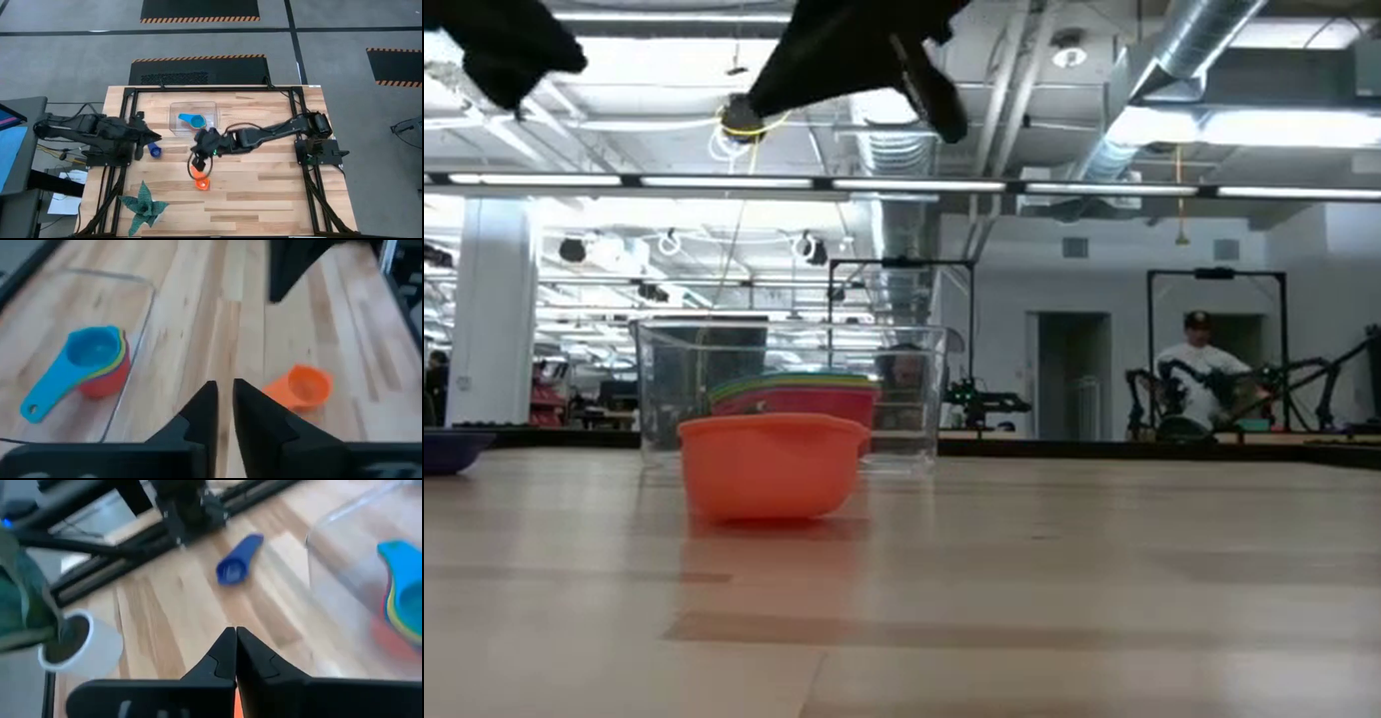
### The light blue measuring cup at (x=84, y=359), left or right of the fingertips, and how much? Reply in plain English.
Roughly 0.152 m left.

### Along the gripper's forward direction, how far do the fingertips have left to the light blue measuring cup at (x=84, y=359)? Reply in plain English.
0.198 m along the approach axis.

